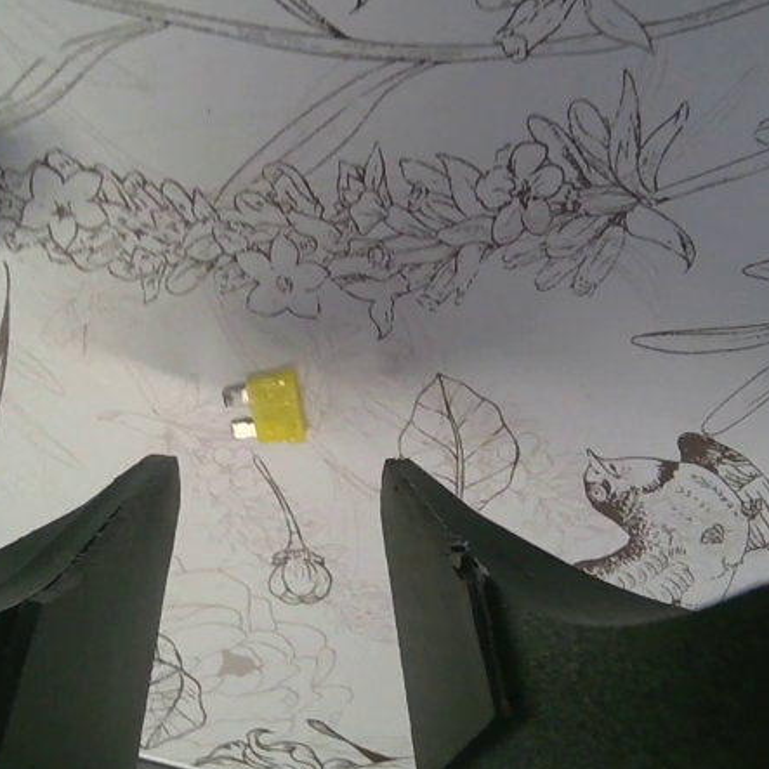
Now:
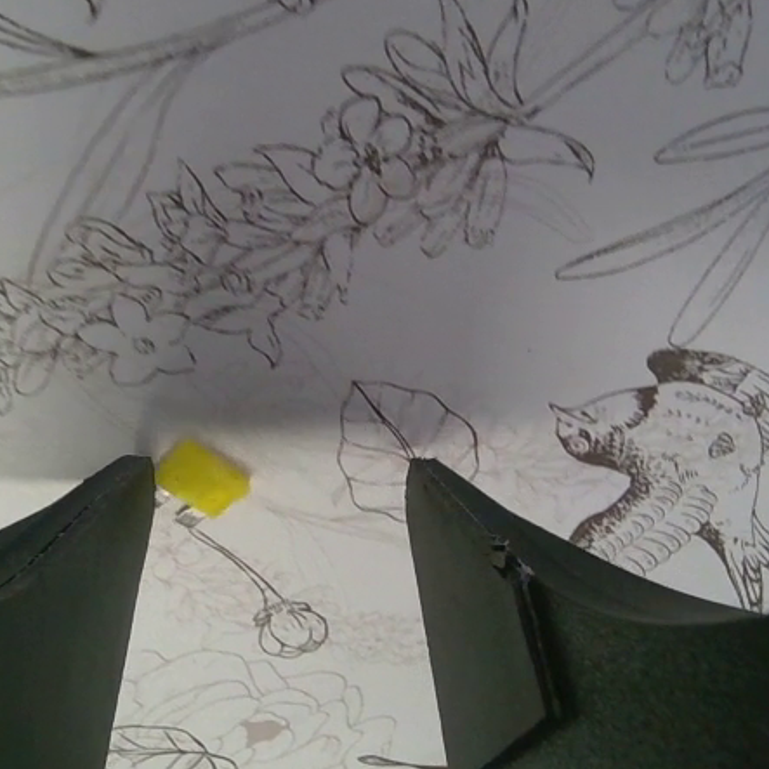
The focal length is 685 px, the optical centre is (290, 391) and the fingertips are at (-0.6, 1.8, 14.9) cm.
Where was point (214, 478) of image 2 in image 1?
[295, 416]
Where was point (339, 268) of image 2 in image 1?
[464, 274]
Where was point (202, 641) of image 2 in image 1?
[221, 562]
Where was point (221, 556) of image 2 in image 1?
[269, 489]
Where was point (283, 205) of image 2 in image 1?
[441, 207]
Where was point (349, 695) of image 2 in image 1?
[324, 656]
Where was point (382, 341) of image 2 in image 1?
[475, 347]
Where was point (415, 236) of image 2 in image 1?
[534, 269]
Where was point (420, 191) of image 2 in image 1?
[552, 233]
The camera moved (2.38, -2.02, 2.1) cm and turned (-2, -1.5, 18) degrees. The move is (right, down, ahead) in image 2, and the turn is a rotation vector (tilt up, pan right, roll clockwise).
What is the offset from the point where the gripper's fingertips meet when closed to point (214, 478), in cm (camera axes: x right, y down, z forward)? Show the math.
In image 1: (295, 416)
Lens distortion: small
Without the rotation = (295, 416) rotated by (2, 1.5, -18) degrees = (316, 387)
Disparity in x = 316 - 214 = 102 px
Pixels from centre = 316 - 290 = 26 px
Depth = (focal length * move right - pixels from centre * move ahead) / disparity = (685 * 2.38 - 26 * 2.1) / 102 = (1630.3 - 54.6) / 102 = 1575.7 / 102 = 15.4 cm
Right of the camera = (x - centre x) * depth / focal length = (214 - 290) * 15.4 / 685 = -1.7 cm
Down from the camera = (y - centre y) * depth / focal length = (478 - 391) * 15.4 / 685 = 2.0 cm
From the fingertips = (right, down, depth) - fingertips = (-1.7, 2.0, 15.4) - (-0.6, 1.8, 14.9) = (-1.1, 0.2, 0.5) cm
Would closing now pinch that exact spot? yes
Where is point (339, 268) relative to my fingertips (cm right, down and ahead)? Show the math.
In image 1: (464, 274)
Lens distortion: small
Without the rotation = (464, 274) rotated by (2, 1.5, -18) degrees = (435, 197)
Disparity in x = 435 - 339 = 96 px
Pixels from centre = 435 - 290 = 145 px
Depth = (focal length * move right - pixels from centre * move ahead) / disparity = (685 * 2.38 - 145 * 2.1) / 96 = (1630.3 - 304.5) / 96 = 1325.8 / 96 = 13.8 cm
Right of the camera = (x - centre x) * depth / focal length = (339 - 290) * 13.8 / 685 = 1.0 cm
Down from the camera = (y - centre y) * depth / focal length = (268 - 391) * 13.8 / 685 = -2.5 cm
From the fingertips = (right, down, depth) - fingertips = (1.0, -2.5, 13.8) - (-0.6, 1.8, 14.9) = (1.6, -4.3, -1.1) cm
Would closing now pinch that exact spot? no
